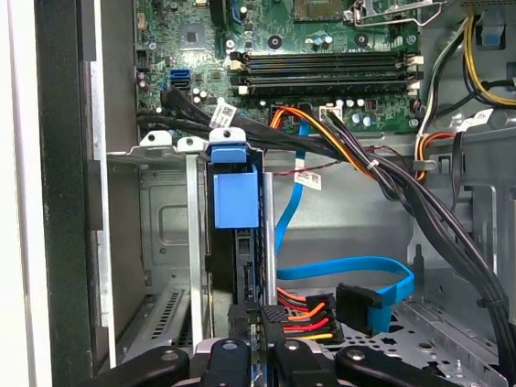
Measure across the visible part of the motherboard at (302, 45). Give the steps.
True size ≈ 24.6 cm
Endpoints: (135, 45), (418, 45)
Size in the image = 418 − 135 = 283 px
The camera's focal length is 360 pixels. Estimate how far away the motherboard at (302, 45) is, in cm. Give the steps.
Distance = focal length × true size / size in the image = 360 × 24.6 / 283 = 31.3 cm
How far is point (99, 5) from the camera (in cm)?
16.4
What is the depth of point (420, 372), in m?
0.09
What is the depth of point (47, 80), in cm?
15.7
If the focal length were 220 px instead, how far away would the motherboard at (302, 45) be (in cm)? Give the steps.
Distance = focal length × true size / size in the image = 220 × 24.6 / 283 = 19.1 cm
